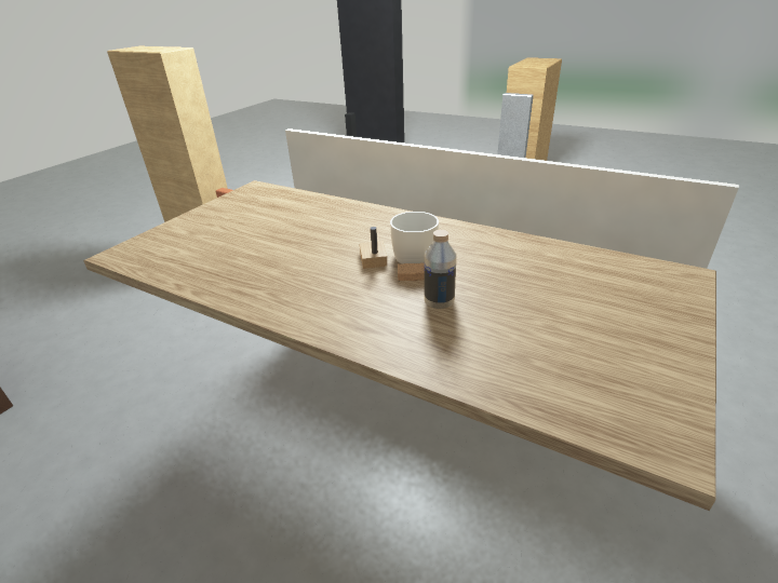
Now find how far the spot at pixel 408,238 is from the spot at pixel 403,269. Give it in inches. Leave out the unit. 2.9
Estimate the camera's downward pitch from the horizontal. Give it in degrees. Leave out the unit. 34
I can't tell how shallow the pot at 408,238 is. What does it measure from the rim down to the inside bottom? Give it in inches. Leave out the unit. 3.5
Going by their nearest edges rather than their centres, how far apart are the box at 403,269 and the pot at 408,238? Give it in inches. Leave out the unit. 0.6
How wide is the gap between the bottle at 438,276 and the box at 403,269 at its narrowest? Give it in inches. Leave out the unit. 1.9
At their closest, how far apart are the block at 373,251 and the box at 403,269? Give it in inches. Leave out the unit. 1.4
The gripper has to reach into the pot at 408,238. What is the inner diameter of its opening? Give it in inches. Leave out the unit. 4.3
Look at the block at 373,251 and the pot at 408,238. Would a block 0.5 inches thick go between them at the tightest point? yes
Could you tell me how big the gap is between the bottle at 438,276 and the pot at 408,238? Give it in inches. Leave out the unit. 4.3
